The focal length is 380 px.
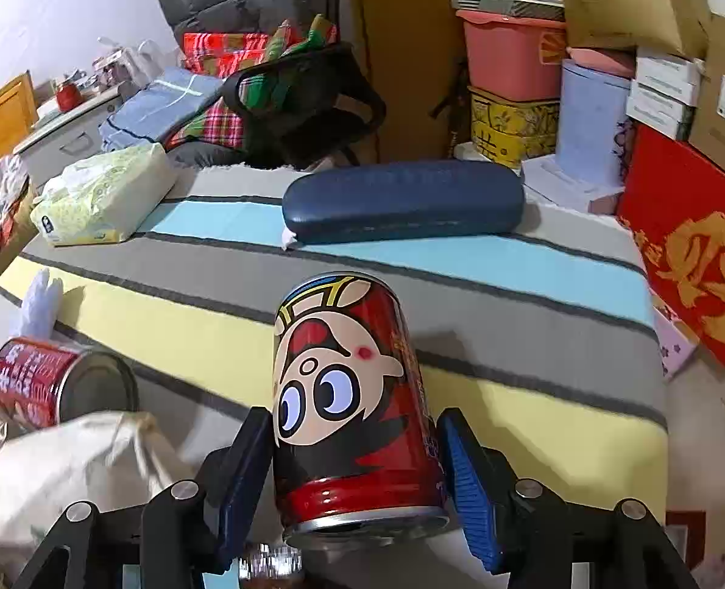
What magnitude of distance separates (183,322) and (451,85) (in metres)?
0.898

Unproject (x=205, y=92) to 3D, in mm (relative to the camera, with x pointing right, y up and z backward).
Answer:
(-300, 403, -611)

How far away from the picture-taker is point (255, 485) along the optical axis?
85 millimetres

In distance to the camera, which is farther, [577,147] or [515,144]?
[515,144]

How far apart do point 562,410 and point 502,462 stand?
69 millimetres

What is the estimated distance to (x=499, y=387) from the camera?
0.146 meters

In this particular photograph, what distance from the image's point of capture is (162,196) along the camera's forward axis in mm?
300

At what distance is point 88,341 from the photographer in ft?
0.620

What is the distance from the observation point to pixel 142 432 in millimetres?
94

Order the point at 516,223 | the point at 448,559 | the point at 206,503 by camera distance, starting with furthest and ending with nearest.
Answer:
the point at 516,223, the point at 448,559, the point at 206,503

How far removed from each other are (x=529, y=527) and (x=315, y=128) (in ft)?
2.408

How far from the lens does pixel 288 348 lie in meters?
0.117

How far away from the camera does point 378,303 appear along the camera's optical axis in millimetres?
125

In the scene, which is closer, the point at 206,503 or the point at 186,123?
the point at 206,503

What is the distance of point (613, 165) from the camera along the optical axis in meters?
0.613

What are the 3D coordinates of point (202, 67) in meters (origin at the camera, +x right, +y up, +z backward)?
(-0.343, 0.509, -0.661)

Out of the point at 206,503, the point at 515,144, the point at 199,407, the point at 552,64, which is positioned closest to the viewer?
the point at 206,503

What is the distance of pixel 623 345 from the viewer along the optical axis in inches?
5.93

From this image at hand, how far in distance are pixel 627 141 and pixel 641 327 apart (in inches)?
25.18

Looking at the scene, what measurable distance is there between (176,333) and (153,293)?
4.6 centimetres

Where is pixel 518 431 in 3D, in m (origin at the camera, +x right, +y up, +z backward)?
(0.062, -0.053, -0.131)

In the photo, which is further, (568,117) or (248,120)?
(568,117)

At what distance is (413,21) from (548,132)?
1.305ft
